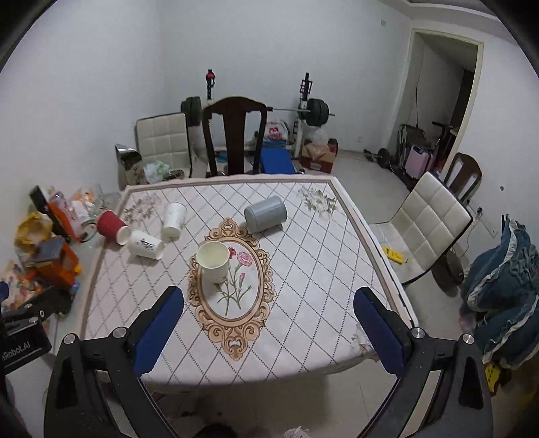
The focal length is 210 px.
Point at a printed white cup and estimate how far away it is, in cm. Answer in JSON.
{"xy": [146, 244], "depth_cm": 48.3}
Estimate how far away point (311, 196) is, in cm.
76.8
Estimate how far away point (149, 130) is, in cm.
120.8
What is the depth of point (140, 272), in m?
0.485
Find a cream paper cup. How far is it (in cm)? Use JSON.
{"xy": [214, 261], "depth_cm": 44.6}
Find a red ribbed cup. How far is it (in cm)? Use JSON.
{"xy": [113, 226], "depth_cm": 50.1}
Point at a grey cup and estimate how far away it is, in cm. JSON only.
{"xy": [265, 214], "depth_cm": 57.6}
